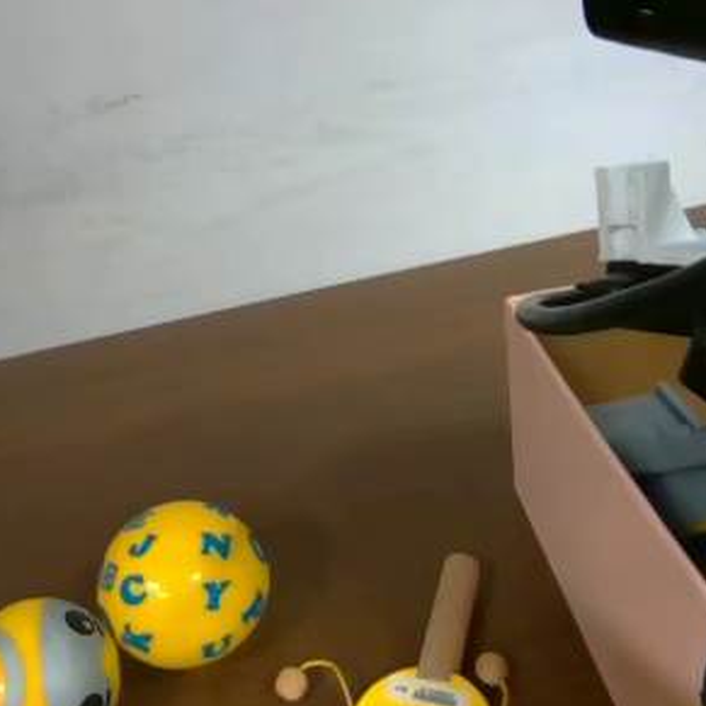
Side to side, the width of the ball at pixel x=183, y=571 is about 6.2 cm.
The wooden handle is at a depth of 31.4 cm.
